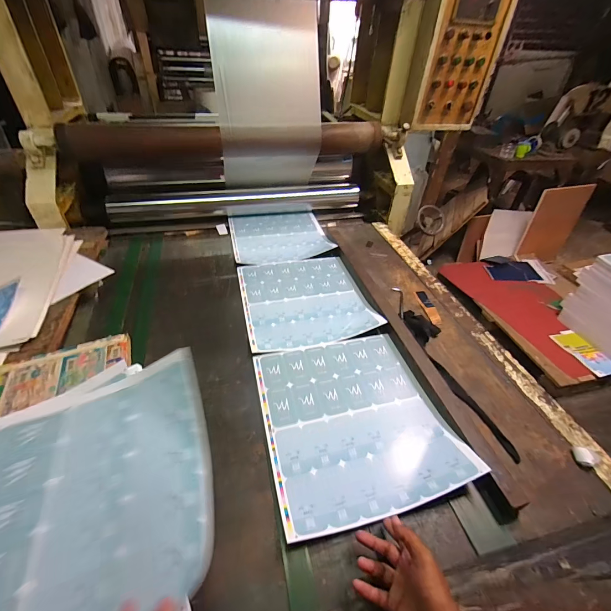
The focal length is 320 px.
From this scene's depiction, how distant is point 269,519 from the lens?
520 mm

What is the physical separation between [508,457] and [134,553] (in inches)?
24.86

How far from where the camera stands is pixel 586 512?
54.8 cm

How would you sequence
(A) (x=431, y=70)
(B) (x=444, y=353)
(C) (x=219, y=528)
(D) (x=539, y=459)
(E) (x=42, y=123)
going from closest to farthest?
1. (C) (x=219, y=528)
2. (D) (x=539, y=459)
3. (B) (x=444, y=353)
4. (E) (x=42, y=123)
5. (A) (x=431, y=70)

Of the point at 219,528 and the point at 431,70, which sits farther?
the point at 431,70

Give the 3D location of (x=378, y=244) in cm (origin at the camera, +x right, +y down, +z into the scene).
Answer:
(28.5, -23.6, 123.8)

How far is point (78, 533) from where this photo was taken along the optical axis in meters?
0.372

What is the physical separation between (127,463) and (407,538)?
383mm

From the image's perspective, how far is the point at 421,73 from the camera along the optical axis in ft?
3.829

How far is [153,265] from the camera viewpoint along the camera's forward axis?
1.070 meters

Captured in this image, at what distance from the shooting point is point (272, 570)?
1.551 ft

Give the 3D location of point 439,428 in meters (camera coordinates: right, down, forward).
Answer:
(0.269, 0.248, 0.641)

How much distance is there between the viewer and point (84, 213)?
1158 mm

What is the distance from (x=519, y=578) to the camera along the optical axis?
18.17 inches

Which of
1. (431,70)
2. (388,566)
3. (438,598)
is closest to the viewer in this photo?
(438,598)

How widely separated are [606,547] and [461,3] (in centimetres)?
150.3

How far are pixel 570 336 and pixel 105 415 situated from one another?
2.226 m

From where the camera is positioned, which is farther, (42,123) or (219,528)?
(42,123)

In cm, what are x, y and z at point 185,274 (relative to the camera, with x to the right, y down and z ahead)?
(-39.1, -10.0, 103.8)

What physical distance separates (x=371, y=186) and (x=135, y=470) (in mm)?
1384

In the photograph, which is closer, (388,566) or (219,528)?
(388,566)

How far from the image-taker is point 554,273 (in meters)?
2.330

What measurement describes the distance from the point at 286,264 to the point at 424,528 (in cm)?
80.2
